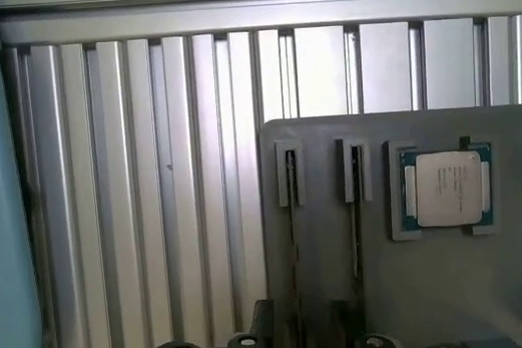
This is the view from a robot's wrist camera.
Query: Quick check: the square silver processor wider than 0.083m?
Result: No.
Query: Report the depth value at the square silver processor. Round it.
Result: 0.22m.
